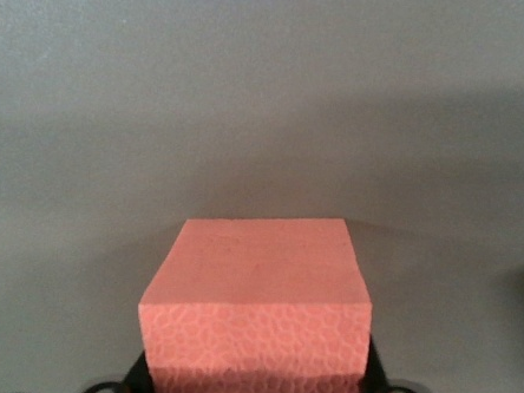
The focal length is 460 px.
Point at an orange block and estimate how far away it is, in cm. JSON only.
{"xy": [256, 306], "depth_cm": 11.3}
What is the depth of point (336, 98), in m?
0.157
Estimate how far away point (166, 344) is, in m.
0.116
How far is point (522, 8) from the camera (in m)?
0.147
